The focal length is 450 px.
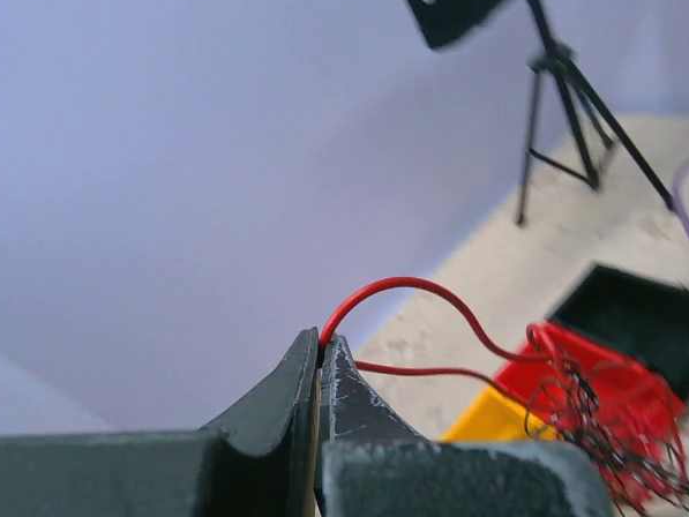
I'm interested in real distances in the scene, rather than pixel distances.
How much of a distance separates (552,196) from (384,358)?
0.468 meters

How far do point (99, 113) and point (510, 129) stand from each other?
0.811 meters

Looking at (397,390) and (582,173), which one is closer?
(397,390)

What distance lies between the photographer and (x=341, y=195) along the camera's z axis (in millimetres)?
868

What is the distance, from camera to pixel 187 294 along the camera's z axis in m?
0.793

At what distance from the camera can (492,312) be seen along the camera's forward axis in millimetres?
787

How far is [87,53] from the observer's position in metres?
0.643

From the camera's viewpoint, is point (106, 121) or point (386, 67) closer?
point (106, 121)

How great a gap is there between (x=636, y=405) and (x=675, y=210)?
0.352 metres

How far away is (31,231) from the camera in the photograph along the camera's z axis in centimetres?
67.0

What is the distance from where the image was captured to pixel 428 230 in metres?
0.976

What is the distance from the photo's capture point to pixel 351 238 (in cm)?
90.2

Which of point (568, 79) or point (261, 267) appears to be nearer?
point (568, 79)

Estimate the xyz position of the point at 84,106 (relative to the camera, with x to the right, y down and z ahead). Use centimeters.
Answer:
(-38.1, -22.3, 65.9)

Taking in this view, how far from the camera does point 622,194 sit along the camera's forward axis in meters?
0.804

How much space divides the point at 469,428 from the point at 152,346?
545 mm

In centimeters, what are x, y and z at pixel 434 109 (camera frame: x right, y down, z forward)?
(18.2, -30.1, 90.5)

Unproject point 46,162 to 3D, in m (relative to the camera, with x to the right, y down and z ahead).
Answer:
(-0.436, -0.141, 0.656)

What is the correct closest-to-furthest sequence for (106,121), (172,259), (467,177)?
(106,121)
(172,259)
(467,177)

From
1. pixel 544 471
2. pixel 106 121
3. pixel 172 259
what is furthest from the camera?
pixel 172 259

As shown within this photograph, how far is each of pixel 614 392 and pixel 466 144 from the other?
573 millimetres

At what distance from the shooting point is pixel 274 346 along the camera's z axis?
2.923ft

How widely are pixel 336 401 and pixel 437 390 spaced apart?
698mm
